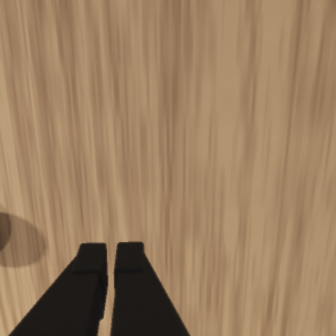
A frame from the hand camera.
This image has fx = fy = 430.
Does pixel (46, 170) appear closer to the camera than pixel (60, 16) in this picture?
No.

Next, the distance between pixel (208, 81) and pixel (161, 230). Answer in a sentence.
The segment joining pixel (208, 81) and pixel (161, 230) has a length of 9.5cm.

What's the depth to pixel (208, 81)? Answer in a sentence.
Pixel (208, 81) is at a depth of 22.0cm.

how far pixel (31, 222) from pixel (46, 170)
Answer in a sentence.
Going straight from pixel (31, 222) to pixel (46, 170) covers 4.1cm.

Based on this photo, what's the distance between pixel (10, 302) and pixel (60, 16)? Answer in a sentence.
A straight line from pixel (10, 302) to pixel (60, 16) would be 20.7cm long.

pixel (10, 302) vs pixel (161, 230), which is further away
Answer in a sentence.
Out of pixel (10, 302) and pixel (161, 230), the one further from the camera is pixel (10, 302).

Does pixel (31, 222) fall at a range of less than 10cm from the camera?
No.

